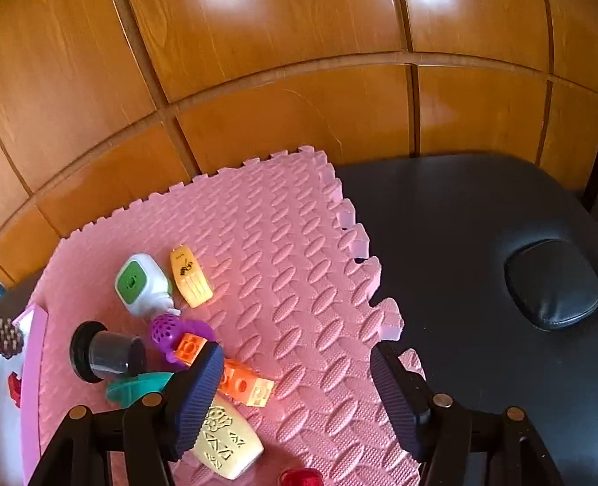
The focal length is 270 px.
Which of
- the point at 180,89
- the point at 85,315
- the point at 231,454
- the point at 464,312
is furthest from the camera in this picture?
the point at 180,89

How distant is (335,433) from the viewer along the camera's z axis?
13.9 centimetres

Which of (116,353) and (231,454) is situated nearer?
(231,454)

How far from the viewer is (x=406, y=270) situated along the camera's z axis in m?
0.226

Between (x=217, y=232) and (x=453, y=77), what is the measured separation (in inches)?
17.89

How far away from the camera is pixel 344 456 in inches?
4.98

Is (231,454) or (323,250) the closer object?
(231,454)

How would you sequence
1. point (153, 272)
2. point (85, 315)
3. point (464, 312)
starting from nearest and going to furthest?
point (464, 312) → point (153, 272) → point (85, 315)

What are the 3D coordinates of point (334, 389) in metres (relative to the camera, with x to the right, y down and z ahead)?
(0.024, 0.096, 0.161)

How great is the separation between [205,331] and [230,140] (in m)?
0.316

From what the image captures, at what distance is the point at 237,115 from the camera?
38.3cm

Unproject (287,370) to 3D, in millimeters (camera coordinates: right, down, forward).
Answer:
(-8, 90, 178)

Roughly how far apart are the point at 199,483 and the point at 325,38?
510 millimetres

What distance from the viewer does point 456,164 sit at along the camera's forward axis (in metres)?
0.371

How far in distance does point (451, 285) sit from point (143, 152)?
0.477 meters

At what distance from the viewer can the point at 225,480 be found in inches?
4.82

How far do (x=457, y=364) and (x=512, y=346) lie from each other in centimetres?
6.4

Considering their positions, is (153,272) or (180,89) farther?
(180,89)

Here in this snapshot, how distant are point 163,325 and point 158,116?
0.345m

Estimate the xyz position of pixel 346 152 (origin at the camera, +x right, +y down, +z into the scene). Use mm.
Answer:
(81, -156, 445)

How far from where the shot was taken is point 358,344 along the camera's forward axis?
182mm

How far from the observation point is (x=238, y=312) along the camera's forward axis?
0.223 meters

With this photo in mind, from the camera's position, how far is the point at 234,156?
0.429 meters
